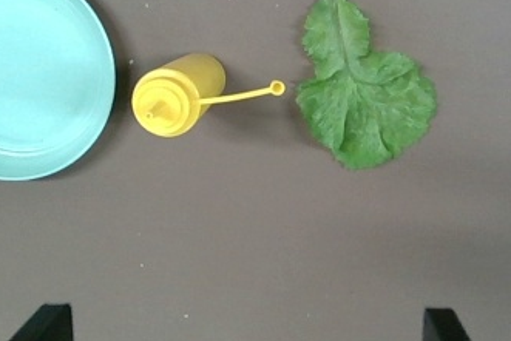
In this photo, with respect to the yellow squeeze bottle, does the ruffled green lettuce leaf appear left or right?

Right.

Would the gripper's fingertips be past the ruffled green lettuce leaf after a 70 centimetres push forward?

Yes.

